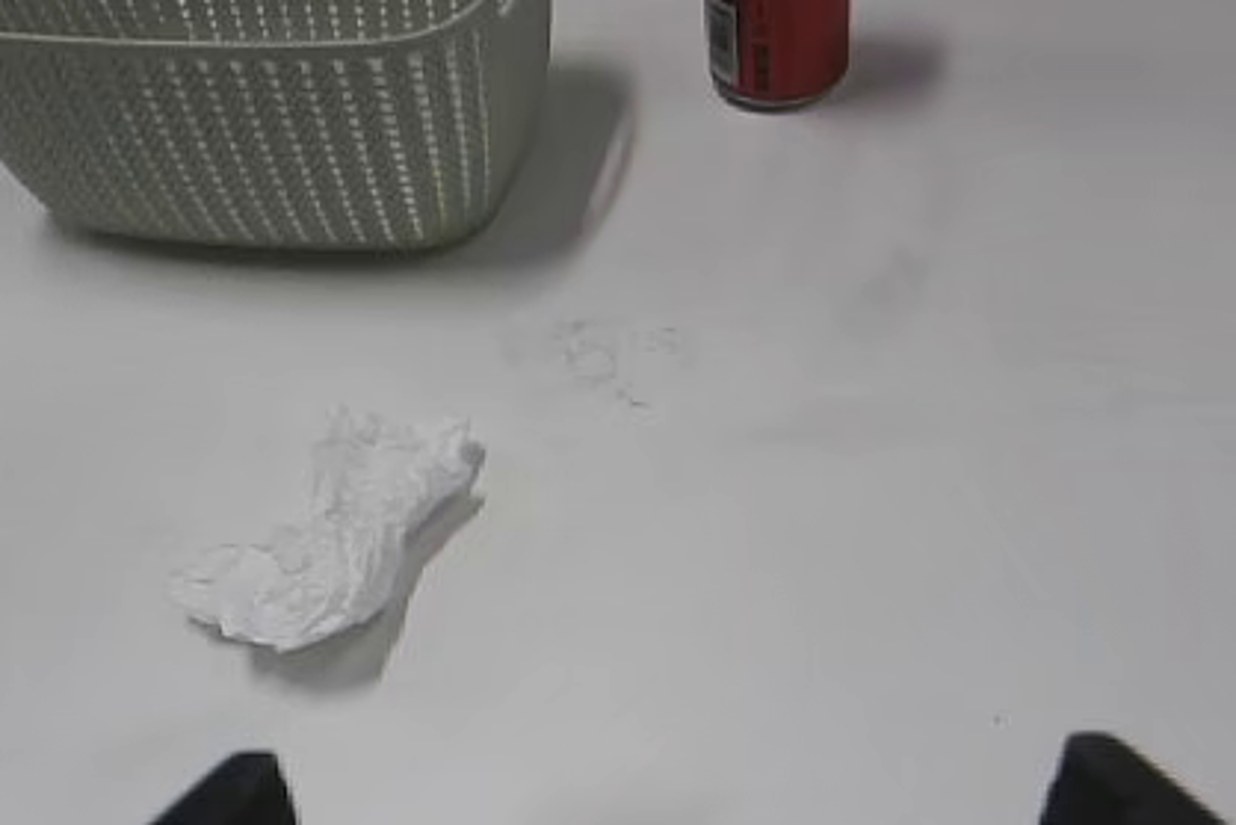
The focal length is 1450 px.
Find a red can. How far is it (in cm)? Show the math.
Location: (782, 1)
Opposite edges: (705, 8), (850, 8)
Size in pixels = 850 − 705 = 145 px
Actual size ≈ 5.4 cm
Distance from the camera = focal length × actual size / size in pixels = 1450 × 5.4 / 145 = 54.0 cm
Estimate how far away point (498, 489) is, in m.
0.439
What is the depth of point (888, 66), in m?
0.570
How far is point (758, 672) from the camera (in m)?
0.387
